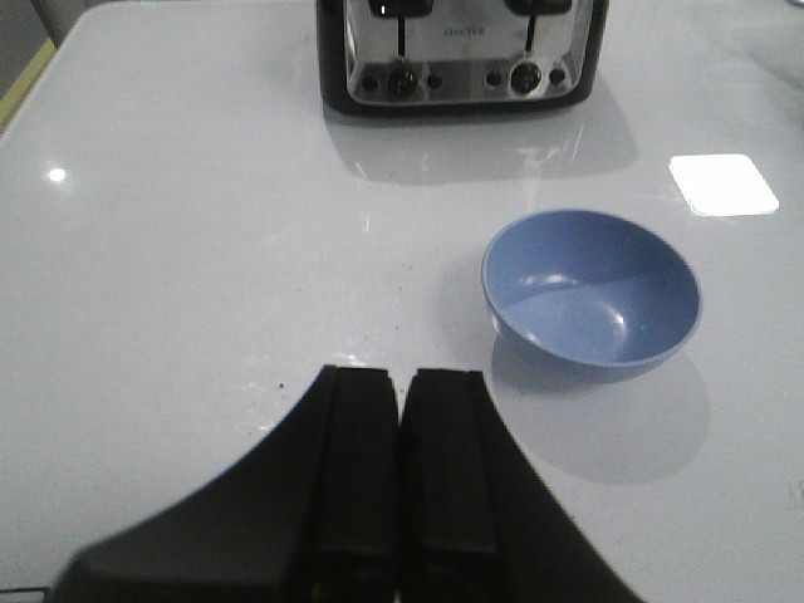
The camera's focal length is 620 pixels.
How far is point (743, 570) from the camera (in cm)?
32.4
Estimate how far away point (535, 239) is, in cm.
43.6
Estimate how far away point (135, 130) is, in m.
0.589
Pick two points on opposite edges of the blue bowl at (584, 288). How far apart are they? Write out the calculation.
Actual span ~ 13.0 cm
Edge pixels: (482, 269), (698, 310)
Span in pixels = sqrt((698 - 482)**2 + (310 - 269)**2) = 220 px
